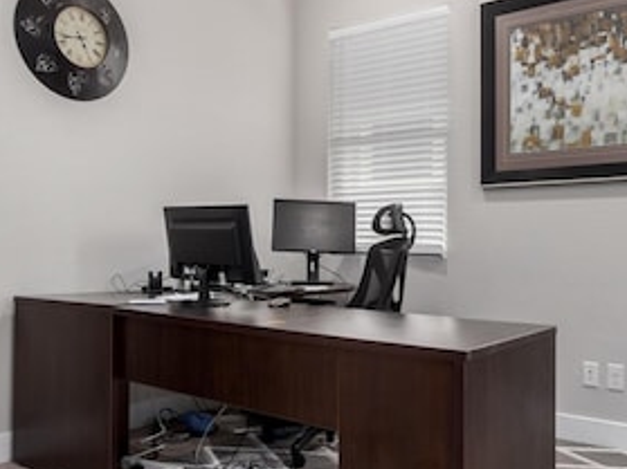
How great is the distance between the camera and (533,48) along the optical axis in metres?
3.30

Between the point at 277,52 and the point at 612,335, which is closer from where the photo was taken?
the point at 612,335

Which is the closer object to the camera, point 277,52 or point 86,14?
point 86,14

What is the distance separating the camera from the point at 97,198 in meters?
3.33

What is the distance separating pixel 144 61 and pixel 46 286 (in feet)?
4.20

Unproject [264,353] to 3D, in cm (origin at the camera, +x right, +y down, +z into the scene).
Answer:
(-15, 38, 209)

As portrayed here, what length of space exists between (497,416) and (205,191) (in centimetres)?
254

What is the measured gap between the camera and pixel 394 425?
1695 millimetres

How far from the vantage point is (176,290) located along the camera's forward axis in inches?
127

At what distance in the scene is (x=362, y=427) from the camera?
1.77m

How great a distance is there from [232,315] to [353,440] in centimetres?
76

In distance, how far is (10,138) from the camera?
3.02 metres

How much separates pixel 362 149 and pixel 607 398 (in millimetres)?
2021

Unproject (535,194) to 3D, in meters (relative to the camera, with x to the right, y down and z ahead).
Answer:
(1.16, -0.21, 3.31)

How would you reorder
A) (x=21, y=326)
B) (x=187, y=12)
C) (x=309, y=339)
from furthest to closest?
(x=187, y=12), (x=21, y=326), (x=309, y=339)

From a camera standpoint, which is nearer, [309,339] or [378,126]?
[309,339]

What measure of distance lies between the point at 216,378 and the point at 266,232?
6.79ft

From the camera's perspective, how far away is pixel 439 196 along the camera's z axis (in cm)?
372

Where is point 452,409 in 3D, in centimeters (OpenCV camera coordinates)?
(34, 43, 157)

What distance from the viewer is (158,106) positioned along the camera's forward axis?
3.60 m

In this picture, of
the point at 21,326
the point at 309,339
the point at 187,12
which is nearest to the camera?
the point at 309,339

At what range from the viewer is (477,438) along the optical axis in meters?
1.60

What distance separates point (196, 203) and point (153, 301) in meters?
1.12
